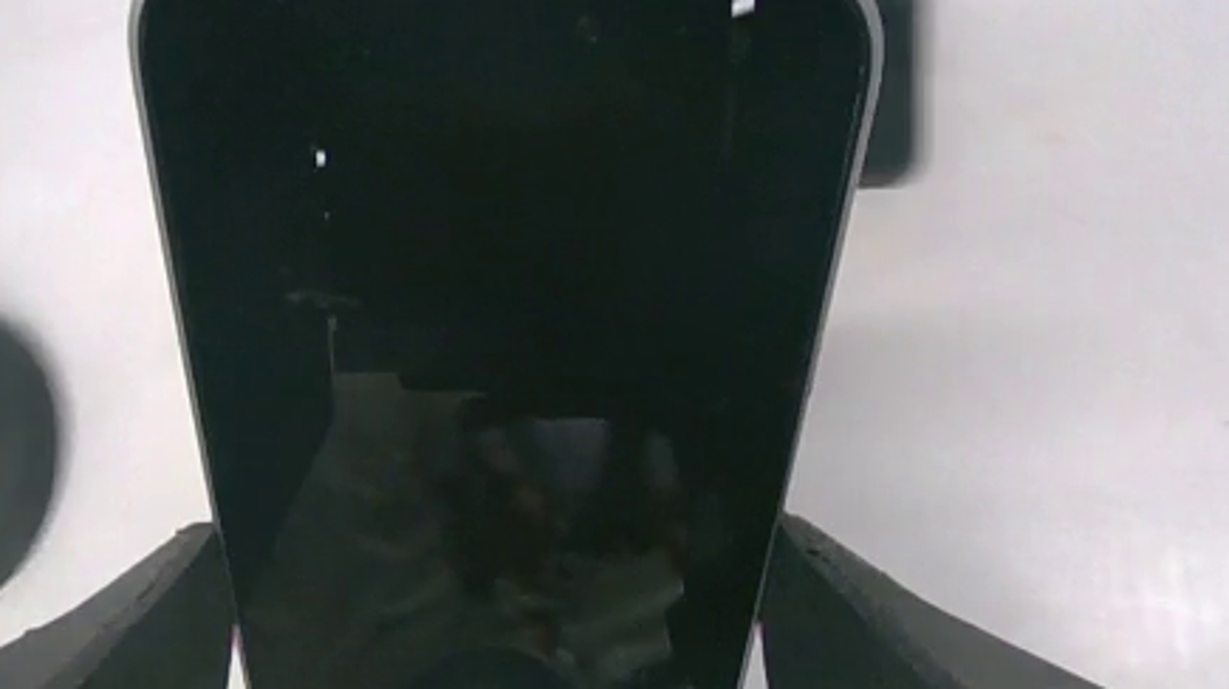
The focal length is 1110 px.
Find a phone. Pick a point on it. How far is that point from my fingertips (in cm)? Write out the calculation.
Where the fingertips would meet: pixel (498, 544), depth ≈ 14.9 cm
Phone: pixel (501, 179), depth ≈ 11.3 cm
Forward = object depth − fingertip depth = 11.3 − 14.9 = -3.6 cm
Right of the fingertips ≈ 0.1 cm
Down from the fingertips ≈ -4.2 cm
Straight-line distance = √(forward² + right² + down²) = √((-3.6)² + 0.1² + (-4.2)²) = 5.5 cm
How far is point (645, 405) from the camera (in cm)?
13.0
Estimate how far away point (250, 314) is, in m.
0.12
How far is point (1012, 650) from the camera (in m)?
0.10
